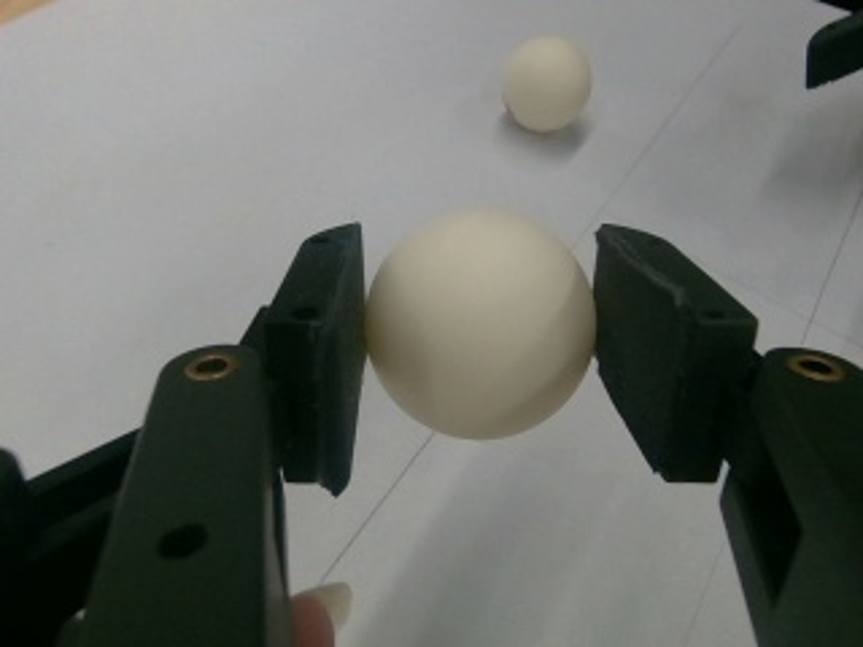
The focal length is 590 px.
- the white ball at (548,66) distance from lens: 245 millimetres
- the white ball at (548,66) aperture needed: 36 millimetres
